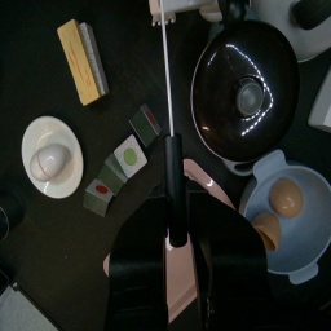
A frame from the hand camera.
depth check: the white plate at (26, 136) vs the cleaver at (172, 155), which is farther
white plate
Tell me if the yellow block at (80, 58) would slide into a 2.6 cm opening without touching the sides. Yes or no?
No.
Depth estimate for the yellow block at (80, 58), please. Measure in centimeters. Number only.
25.7
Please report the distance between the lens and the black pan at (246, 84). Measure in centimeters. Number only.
20.1
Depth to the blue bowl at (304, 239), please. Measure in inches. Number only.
11.4
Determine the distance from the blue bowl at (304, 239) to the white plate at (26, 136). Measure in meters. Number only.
0.435
